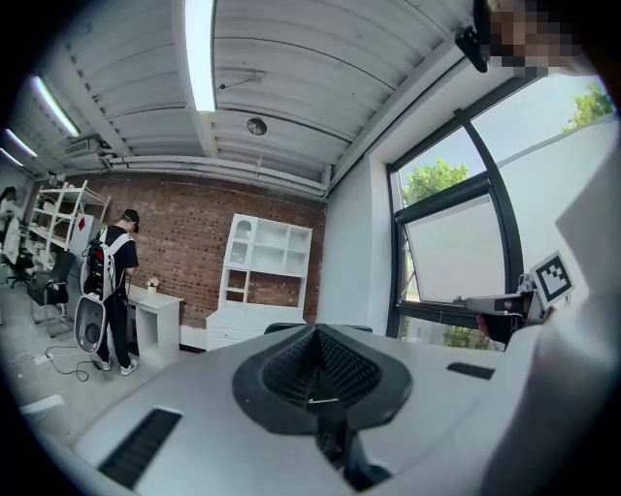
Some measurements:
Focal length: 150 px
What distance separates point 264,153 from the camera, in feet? 6.0
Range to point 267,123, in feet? 4.4
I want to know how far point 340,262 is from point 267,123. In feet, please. 6.1
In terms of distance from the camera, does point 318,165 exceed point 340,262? yes
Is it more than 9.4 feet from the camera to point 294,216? no
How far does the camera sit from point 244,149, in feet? 5.7
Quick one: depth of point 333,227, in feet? 6.6
